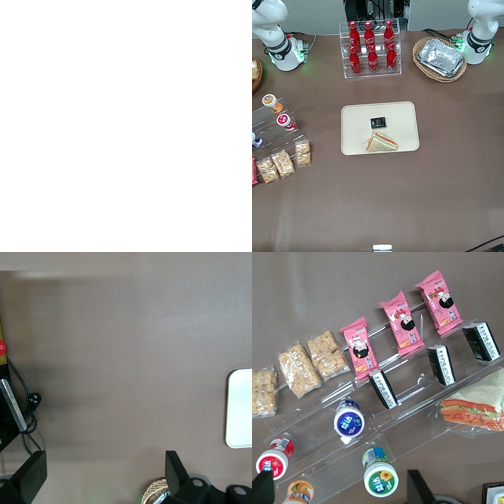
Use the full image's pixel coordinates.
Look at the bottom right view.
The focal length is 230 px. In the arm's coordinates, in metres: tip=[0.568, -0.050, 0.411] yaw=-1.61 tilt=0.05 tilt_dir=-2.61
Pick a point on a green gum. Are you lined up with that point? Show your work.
Green gum: at (380, 475)
Going straight down, the gripper lands at: (348, 387)
Offset right in the picture: about 0.048 m
Offset up in the picture: about -0.112 m
Picture right, in the arm's axes = (cos(yaw), sin(yaw)) = (cos(-1.61), sin(-1.61)) = (-0.039, -0.999)
Picture up, in the arm's axes = (-sin(yaw), cos(yaw)) = (0.999, -0.039)
Move = offset right * picture right + offset up * picture up = 0.048 * (-0.039, -0.999) + (-0.112) * (0.999, -0.039) = (-0.114, -0.044) m
Goal = tip + move = (0.568, -0.050) + (-0.114, -0.044) = (0.454, -0.094) m
Length of the move = sqrt((-0.114)^2 + (-0.044)^2) = 0.122 m
Lined up (within 0.02 m)? 0.122 >= 0.02, so no
